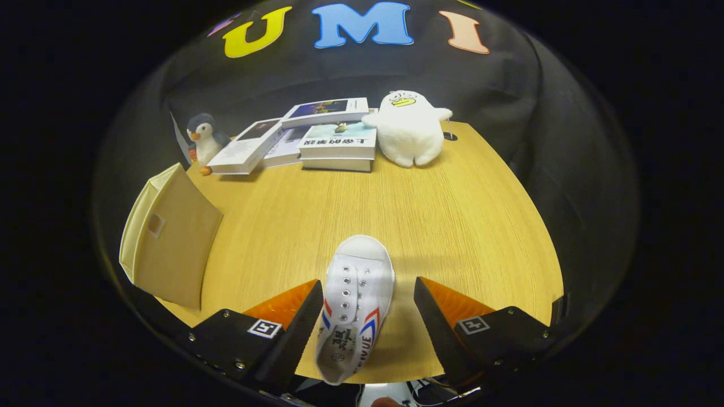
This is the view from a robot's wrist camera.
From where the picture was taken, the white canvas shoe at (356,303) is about 18 centimeters away.
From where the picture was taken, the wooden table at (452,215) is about 31 centimeters away.
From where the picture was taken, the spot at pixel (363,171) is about 39 centimeters away.
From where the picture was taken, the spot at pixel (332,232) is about 30 centimeters away.
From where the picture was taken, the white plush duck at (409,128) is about 32 centimeters away.
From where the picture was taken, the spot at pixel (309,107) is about 45 centimeters away.
